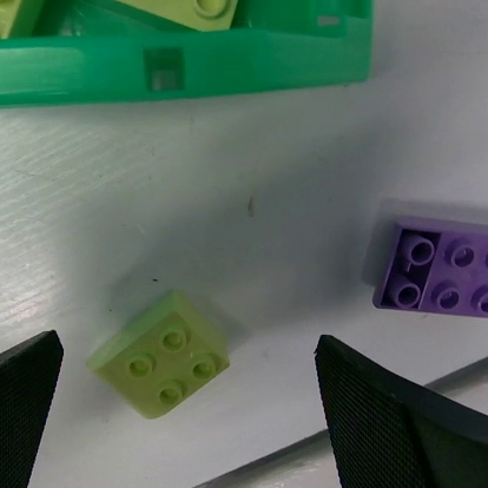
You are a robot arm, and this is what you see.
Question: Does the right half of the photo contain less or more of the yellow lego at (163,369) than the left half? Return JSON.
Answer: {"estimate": "less"}

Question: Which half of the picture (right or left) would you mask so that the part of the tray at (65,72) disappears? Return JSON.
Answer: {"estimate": "left"}

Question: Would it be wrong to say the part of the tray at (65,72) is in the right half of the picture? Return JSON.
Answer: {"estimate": "yes"}

